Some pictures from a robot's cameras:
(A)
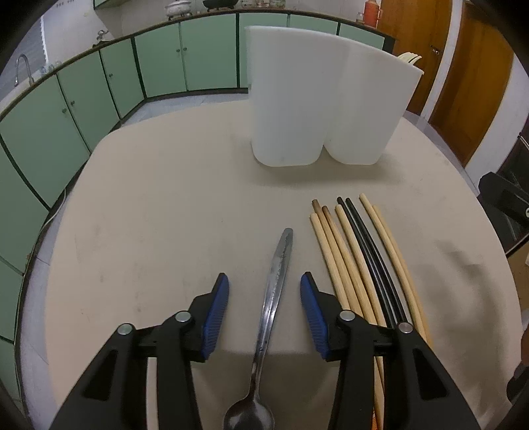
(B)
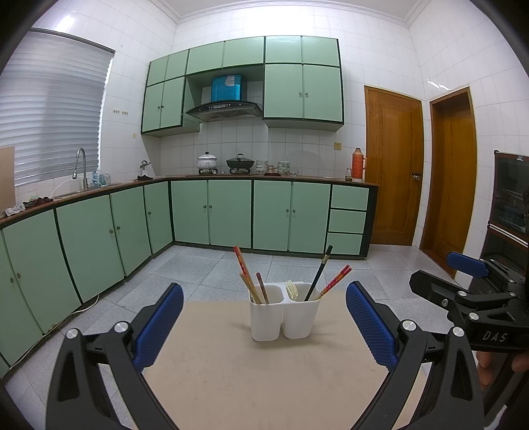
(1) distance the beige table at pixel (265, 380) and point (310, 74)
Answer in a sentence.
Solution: Measured in 3D, the distance from the beige table at pixel (265, 380) to point (310, 74) is 87.6 inches.
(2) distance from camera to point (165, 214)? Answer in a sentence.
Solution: From where the picture was taken, point (165, 214) is about 78.9 inches away.
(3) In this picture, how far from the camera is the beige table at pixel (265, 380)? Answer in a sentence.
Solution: The distance from the camera to the beige table at pixel (265, 380) is 12.1 inches.
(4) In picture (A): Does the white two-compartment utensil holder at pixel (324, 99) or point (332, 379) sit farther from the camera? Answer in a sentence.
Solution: Of the white two-compartment utensil holder at pixel (324, 99) and point (332, 379), the more distant from the viewpoint is the white two-compartment utensil holder at pixel (324, 99).
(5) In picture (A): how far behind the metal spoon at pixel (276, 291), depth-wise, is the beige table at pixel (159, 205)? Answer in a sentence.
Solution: Relative to the metal spoon at pixel (276, 291), the beige table at pixel (159, 205) is further back by 1.3 inches.
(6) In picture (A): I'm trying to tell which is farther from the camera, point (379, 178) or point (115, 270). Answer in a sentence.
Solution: Between point (115, 270) and point (379, 178), the one that lies farther from the camera is point (379, 178).
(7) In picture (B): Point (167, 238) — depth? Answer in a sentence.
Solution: The estimated depth of point (167, 238) from the camera is 81.4 inches.
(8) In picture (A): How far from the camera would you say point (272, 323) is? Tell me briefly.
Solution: The distance between the lens and point (272, 323) is 4.3 inches.
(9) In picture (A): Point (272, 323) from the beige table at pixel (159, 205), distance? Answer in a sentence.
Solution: The direct distance between point (272, 323) and the beige table at pixel (159, 205) works out to 5.0 inches.
